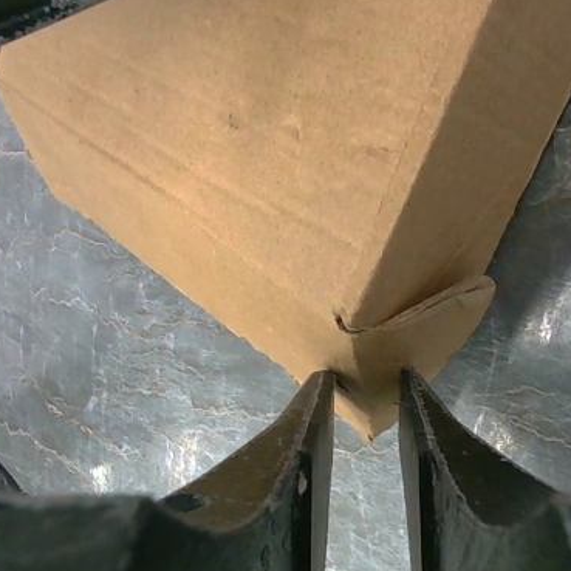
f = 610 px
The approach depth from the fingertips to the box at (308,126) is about 3.2 cm.
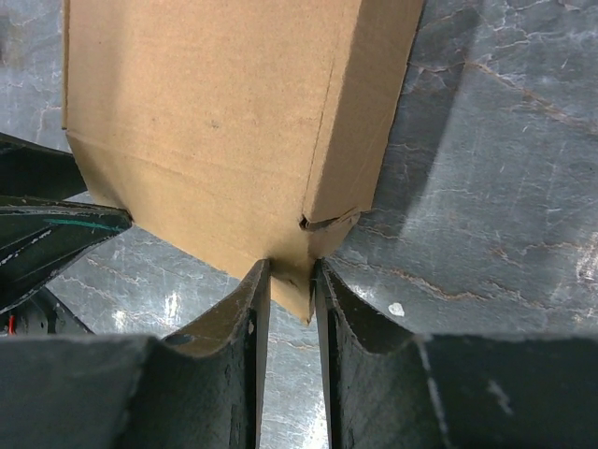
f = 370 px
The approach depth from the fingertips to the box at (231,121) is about 3.7 cm.
